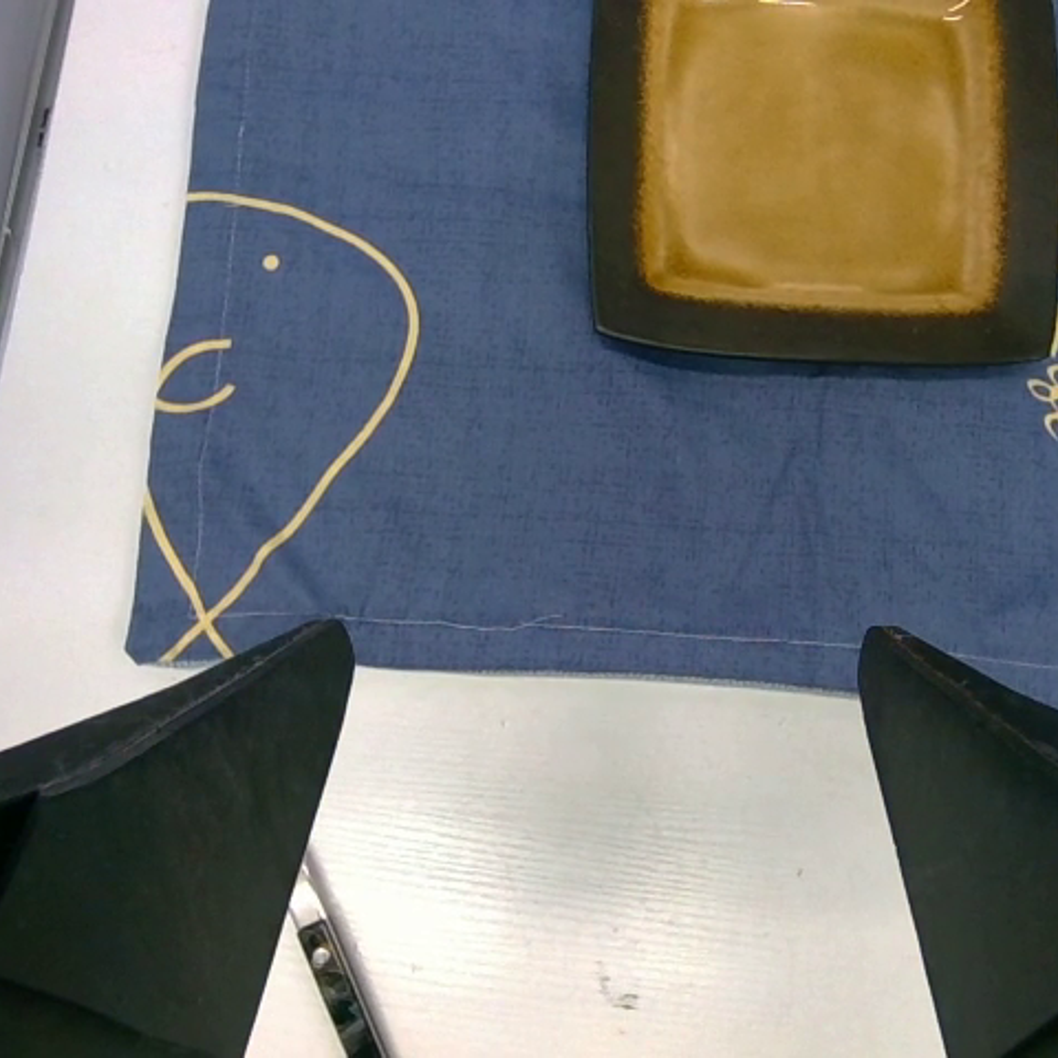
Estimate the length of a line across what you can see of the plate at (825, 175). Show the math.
Physical span: about 19.8 cm
Edges: (589, 181), (1056, 181)
Span in pixels = 1056 - 589 = 467 px
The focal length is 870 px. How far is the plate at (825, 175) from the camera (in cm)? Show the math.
Depth = focal length * physical span / span in pixels = 870 * 19.8 / 467 = 36.9 cm
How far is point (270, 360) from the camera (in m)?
0.350
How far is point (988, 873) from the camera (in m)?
0.097
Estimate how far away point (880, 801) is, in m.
0.348
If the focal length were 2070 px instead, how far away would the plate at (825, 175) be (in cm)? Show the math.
Depth = focal length * physical span / span in pixels = 2070 * 19.8 / 467 = 87.8 cm
